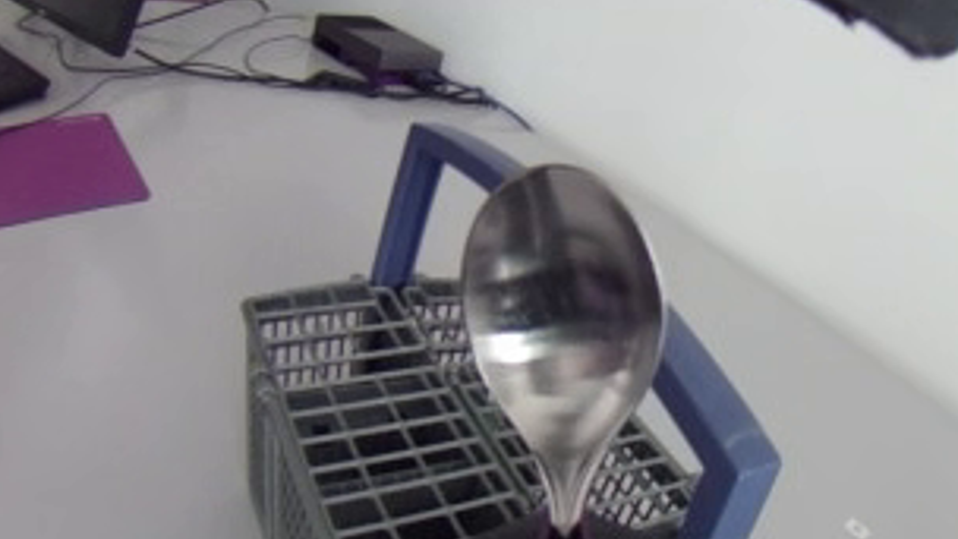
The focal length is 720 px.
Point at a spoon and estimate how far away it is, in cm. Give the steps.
Pixel: (562, 294)
Opposite edges: (485, 381), (664, 296)
Apparent size = √((664 - 485)² + (381 - 296)²) = 198 px
Real size ≈ 2.6 cm
Distance from the camera = focal length · real size / apparent size = 720 · 2.6 / 198 = 9.5 cm
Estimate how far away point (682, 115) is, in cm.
84.0
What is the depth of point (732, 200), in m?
0.82
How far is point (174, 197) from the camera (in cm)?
58.1
